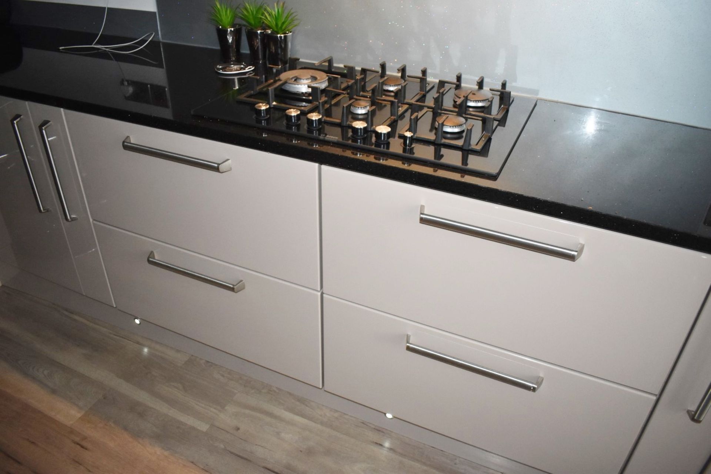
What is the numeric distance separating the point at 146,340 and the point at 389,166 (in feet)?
4.16

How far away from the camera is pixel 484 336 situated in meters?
1.25

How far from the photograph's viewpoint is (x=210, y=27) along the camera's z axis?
1878mm

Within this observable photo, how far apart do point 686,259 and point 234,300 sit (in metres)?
1.12

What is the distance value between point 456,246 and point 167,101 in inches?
33.6

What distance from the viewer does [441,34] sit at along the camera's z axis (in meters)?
1.55

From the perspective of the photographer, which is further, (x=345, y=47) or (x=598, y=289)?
(x=345, y=47)

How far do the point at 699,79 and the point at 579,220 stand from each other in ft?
2.13

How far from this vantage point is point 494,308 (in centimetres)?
120

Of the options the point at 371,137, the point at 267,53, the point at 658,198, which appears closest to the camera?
the point at 658,198

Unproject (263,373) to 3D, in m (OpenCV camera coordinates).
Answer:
(-0.30, 0.44, 1.77)

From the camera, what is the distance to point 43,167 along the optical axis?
163cm

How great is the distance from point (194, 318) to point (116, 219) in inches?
14.9

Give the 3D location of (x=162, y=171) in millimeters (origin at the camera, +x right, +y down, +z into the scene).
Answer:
(-509, -173, 1443)

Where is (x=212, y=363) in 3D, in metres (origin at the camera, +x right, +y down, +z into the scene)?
(-0.49, 0.43, 1.87)

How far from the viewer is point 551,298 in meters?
1.12

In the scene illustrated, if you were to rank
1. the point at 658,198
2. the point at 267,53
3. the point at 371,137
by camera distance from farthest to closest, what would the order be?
the point at 267,53
the point at 371,137
the point at 658,198

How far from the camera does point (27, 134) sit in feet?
5.21

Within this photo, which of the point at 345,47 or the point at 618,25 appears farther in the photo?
the point at 345,47

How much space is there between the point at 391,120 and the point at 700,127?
79 centimetres

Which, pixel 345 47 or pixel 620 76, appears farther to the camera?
pixel 345 47

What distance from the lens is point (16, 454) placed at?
5.14 ft

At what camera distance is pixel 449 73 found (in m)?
1.60
